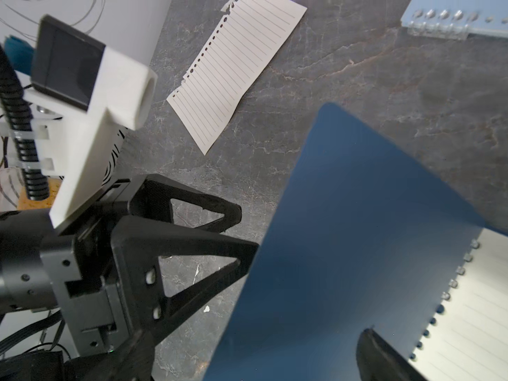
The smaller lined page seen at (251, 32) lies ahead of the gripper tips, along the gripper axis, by 12.5 in.
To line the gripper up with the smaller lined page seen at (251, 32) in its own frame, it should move 0.3 in left and 5.7 in up.
